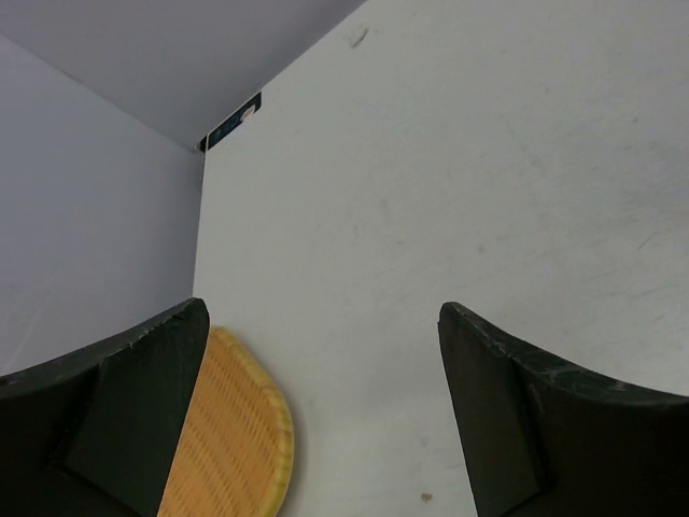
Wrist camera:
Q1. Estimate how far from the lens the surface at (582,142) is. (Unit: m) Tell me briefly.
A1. It's 0.260 m away.

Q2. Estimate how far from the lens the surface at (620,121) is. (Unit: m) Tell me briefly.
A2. It's 0.250 m away.

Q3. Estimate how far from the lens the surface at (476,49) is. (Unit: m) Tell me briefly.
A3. It's 0.345 m away.

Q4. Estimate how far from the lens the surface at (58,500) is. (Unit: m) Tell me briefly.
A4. It's 0.075 m away.

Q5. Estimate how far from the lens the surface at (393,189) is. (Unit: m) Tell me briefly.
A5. It's 0.346 m away.

